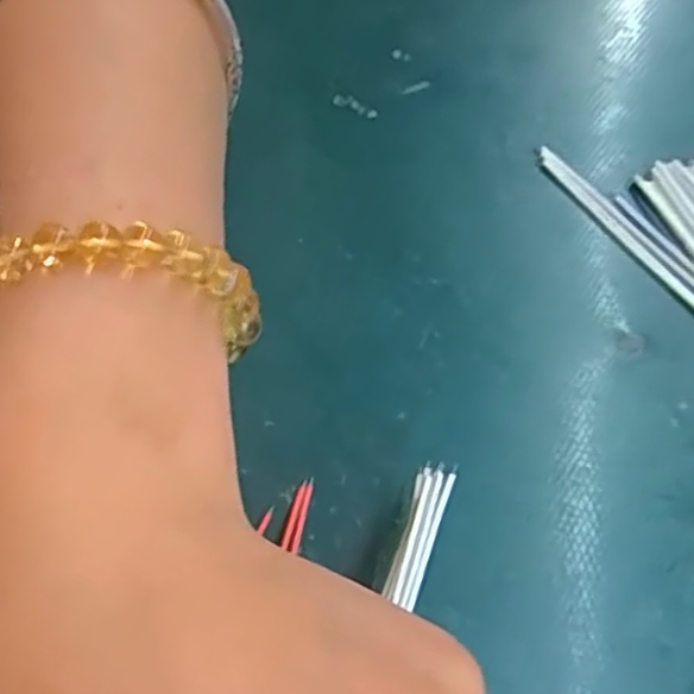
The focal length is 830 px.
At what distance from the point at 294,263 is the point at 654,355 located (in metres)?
0.088

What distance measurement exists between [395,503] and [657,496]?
5.7cm

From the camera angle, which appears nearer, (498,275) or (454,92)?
(498,275)

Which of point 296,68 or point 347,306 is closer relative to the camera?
point 347,306

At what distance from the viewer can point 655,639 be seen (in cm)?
17.8

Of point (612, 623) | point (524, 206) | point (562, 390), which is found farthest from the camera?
point (524, 206)

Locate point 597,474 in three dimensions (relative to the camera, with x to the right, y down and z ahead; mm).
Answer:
(54, 29, 194)

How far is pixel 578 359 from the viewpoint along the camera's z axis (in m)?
0.207

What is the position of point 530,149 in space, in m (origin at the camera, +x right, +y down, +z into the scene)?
(0.047, -0.052, 0.239)

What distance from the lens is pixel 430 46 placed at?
0.842 ft

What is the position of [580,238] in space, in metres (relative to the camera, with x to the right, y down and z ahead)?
(0.057, -0.027, 0.226)

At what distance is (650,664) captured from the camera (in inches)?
6.92

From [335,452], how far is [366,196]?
0.248 ft

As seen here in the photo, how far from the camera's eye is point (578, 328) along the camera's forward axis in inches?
8.33

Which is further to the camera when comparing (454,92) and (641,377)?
(454,92)

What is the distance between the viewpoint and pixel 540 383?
8.02 inches

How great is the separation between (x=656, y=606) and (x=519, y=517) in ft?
0.105

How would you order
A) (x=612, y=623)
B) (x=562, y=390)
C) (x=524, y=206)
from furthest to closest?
(x=524, y=206)
(x=562, y=390)
(x=612, y=623)

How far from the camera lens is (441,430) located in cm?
19.7

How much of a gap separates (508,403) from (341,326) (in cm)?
4.3

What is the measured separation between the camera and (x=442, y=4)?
0.267 meters

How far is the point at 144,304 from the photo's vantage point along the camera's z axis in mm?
147

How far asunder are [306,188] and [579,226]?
0.232ft
